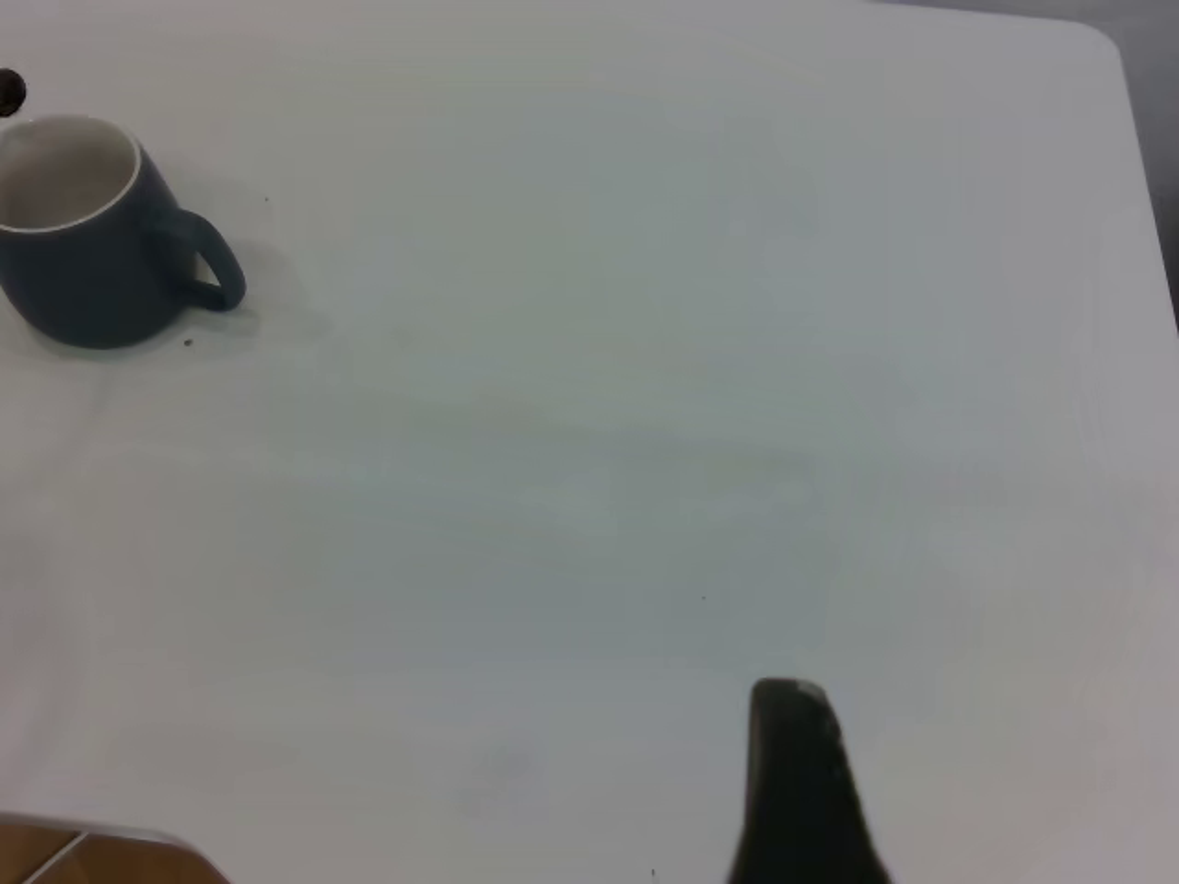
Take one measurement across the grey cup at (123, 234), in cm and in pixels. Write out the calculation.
Actual span ≈ 10.3 cm
Edges: (123, 131), (123, 347)
Apparent span = 347 − 131 = 216 px
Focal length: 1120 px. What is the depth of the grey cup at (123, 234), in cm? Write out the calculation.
Distance from the camera = focal length × actual span / apparent span = 1120 × 10.3 / 216 = 53.4 cm
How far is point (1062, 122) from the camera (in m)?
0.64
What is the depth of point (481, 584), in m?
0.49
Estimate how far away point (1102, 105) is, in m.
0.65
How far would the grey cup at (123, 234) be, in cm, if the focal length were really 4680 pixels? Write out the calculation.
Distance from the camera = focal length × actual span / apparent span = 4680 × 10.3 / 216 = 223.2 cm
